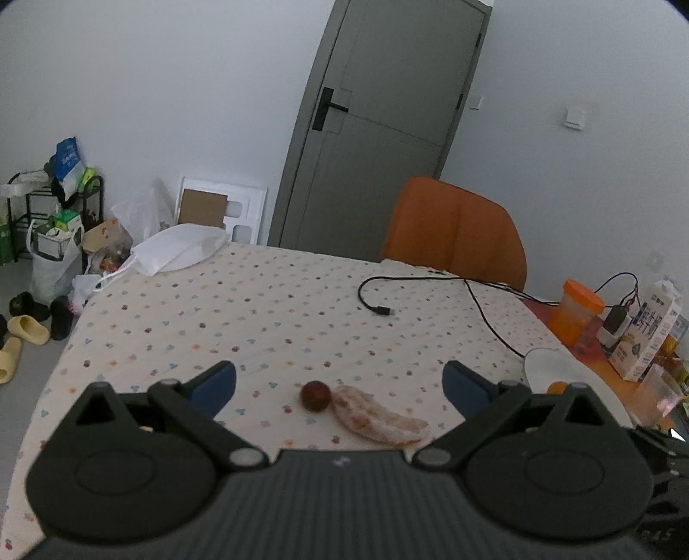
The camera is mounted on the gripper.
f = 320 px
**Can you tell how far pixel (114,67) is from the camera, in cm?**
roughly 100.1 centimeters

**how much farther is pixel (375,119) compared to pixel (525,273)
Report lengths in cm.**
roughly 69.0 centimeters

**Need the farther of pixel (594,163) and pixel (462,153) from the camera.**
pixel (462,153)

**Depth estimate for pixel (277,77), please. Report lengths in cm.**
roughly 129.0 centimeters

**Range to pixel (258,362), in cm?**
roughly 27.5 centimeters

